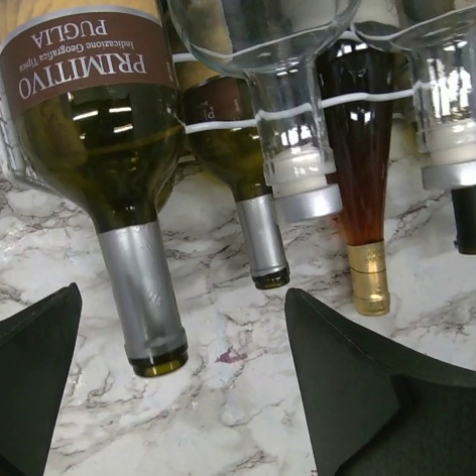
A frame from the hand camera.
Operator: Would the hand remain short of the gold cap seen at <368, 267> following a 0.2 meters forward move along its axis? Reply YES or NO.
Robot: NO
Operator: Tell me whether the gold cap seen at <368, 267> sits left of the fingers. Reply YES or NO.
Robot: NO
